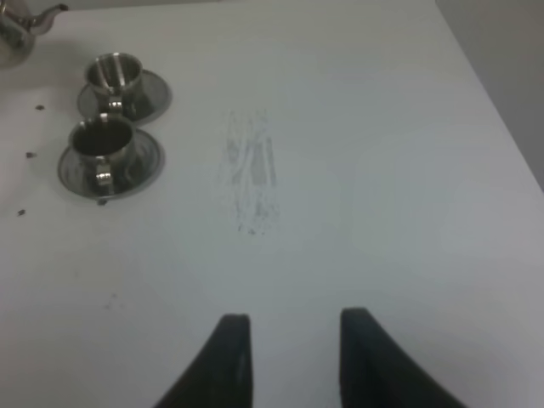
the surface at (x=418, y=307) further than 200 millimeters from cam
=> yes
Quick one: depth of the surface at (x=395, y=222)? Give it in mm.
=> 454
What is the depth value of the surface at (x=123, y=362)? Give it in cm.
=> 36.9
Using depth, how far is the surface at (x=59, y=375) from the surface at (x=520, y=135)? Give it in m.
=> 0.475
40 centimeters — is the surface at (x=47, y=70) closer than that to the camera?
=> no
